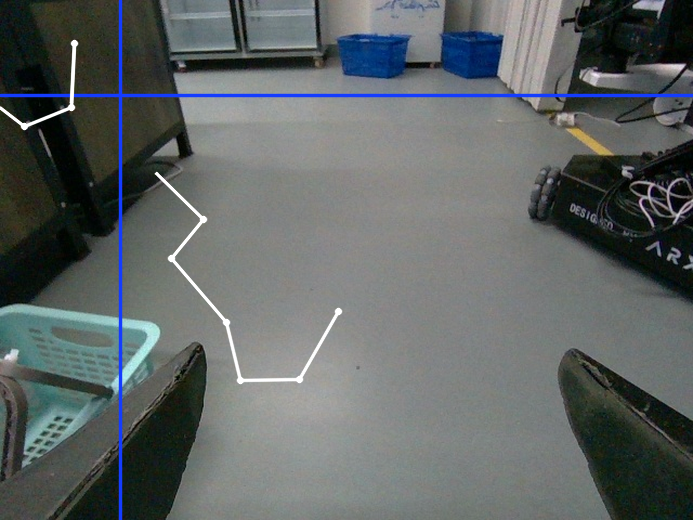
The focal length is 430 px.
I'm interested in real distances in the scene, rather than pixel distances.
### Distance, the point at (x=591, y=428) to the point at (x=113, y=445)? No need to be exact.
approx 4 inches

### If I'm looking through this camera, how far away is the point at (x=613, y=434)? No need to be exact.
It's 3 inches away.

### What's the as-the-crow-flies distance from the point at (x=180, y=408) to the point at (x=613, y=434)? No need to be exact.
The distance is about 3 inches.

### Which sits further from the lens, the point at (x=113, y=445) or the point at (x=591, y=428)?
My answer is the point at (x=591, y=428).

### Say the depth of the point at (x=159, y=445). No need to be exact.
Estimated at 3 inches.

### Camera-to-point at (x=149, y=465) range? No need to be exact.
The point at (x=149, y=465) sits about 3 inches away.

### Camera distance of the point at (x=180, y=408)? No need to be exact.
It's 3 inches away.

